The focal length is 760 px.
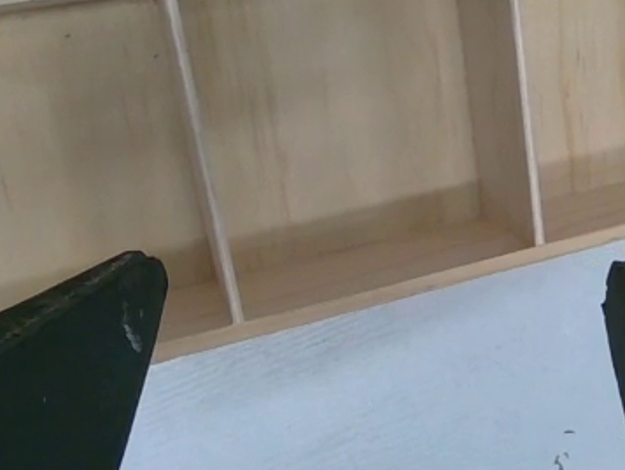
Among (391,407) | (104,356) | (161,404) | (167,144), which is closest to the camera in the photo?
(104,356)

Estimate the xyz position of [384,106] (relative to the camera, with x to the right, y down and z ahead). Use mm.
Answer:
(28, -49, 287)

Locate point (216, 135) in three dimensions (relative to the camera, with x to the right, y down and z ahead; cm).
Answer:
(-3.4, -3.6, 27.7)

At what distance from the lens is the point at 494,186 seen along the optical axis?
0.289 m

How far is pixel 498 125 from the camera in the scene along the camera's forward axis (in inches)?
10.68

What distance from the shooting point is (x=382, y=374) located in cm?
31.9

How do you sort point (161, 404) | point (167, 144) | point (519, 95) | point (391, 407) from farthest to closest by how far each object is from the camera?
1. point (391, 407)
2. point (161, 404)
3. point (167, 144)
4. point (519, 95)

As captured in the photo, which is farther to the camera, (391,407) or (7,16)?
(391,407)

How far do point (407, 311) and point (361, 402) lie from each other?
0.043 m

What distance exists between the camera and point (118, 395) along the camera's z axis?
135 millimetres

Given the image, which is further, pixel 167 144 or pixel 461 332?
pixel 461 332

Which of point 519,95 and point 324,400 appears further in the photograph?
point 324,400

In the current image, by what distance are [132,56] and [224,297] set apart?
8.9cm

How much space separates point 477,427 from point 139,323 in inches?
8.99

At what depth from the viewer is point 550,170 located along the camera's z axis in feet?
1.009

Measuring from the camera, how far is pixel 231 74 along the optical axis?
0.894 feet

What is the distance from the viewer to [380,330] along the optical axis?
1.029 ft

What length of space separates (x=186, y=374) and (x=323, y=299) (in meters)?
0.076

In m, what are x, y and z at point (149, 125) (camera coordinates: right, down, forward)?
(-0.056, -0.038, 0.271)

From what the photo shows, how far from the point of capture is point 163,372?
0.300 m

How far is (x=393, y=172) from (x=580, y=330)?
0.119m

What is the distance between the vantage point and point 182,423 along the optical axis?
307 mm

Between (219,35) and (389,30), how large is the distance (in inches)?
2.47
